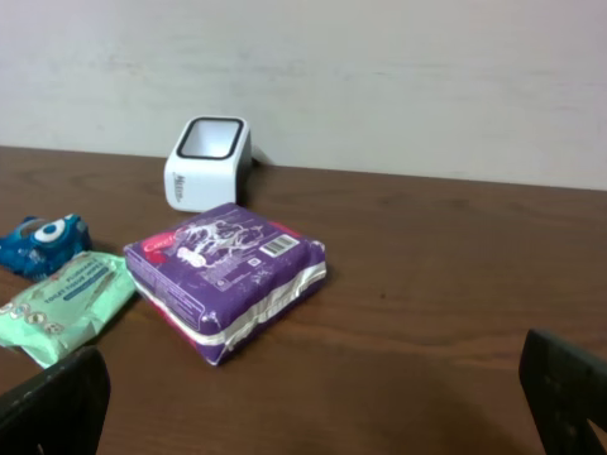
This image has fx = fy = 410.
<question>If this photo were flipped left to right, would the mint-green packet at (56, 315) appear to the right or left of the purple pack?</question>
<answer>Right</answer>
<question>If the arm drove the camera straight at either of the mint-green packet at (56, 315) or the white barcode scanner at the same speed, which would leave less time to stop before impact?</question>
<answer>The mint-green packet</answer>
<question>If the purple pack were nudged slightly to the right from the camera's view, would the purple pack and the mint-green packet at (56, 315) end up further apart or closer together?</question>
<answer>Further apart</answer>
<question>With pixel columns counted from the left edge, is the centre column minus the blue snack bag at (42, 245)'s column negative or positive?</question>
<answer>Positive</answer>
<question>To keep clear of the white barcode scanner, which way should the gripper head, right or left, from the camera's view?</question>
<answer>Right</answer>
